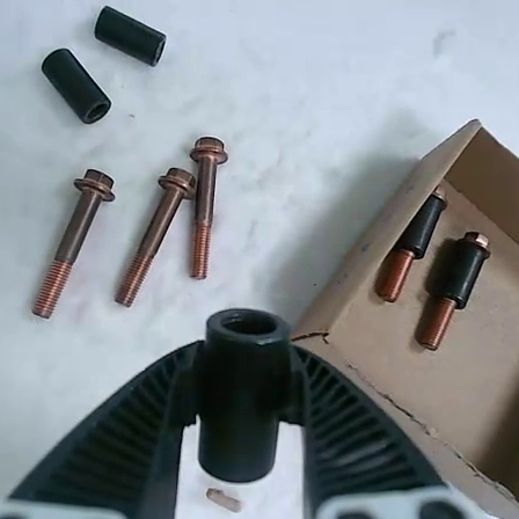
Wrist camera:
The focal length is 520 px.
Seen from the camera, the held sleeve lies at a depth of 12 cm.
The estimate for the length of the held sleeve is 4 cm.
